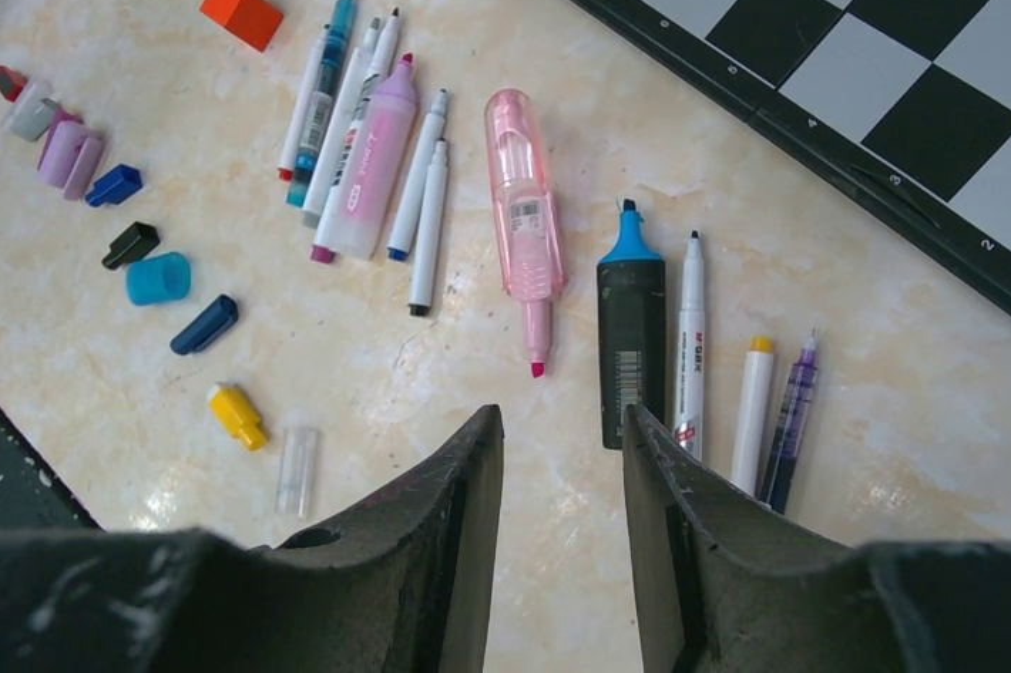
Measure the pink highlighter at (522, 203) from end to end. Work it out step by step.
Physical size ≈ 11.1 cm
Opposite edges: (505, 90), (547, 359)
Apparent size = √((547 − 505)² + (359 − 90)²) = 272 px
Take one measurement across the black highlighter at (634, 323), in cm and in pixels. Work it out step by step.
Physical size ≈ 2.6 cm
Opposite edges: (598, 324), (665, 323)
Apparent size = √((665 − 598)² + (324 − 323)²) = 67 px
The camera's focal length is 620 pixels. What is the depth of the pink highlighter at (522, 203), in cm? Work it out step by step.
Distance from the camera = focal length × physical size ÷ apparent size = 620 × 11.1 ÷ 272 = 25.3 cm
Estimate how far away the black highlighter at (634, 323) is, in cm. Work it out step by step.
Distance from the camera = focal length × physical size ÷ apparent size = 620 × 2.6 ÷ 67 = 24.1 cm
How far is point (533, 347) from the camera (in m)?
0.26
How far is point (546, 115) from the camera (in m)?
0.28
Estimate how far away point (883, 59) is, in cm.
21.4
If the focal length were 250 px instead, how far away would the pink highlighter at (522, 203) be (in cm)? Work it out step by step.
Distance from the camera = focal length × physical size ÷ apparent size = 250 × 11.1 ÷ 272 = 10.2 cm
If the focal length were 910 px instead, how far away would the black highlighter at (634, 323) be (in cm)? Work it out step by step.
Distance from the camera = focal length × physical size ÷ apparent size = 910 × 2.6 ÷ 67 = 35.3 cm
